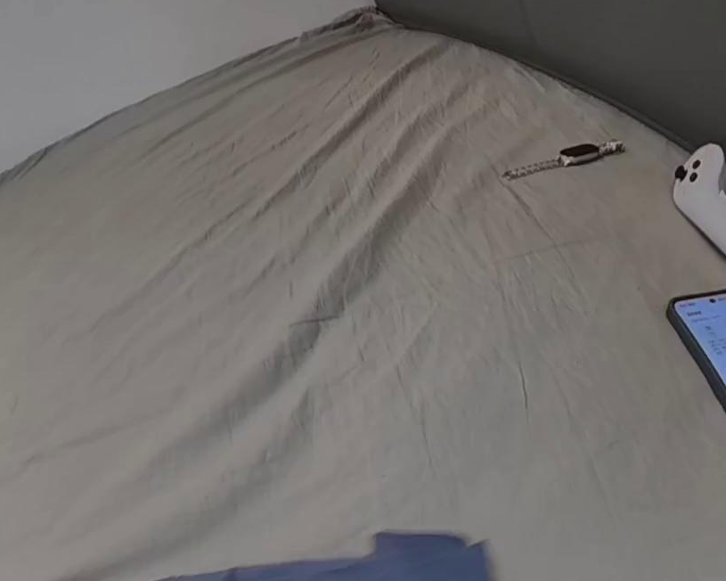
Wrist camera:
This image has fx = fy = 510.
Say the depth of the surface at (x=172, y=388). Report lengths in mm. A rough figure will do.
349
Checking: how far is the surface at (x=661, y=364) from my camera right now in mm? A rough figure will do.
289
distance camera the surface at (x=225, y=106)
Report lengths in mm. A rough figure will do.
911
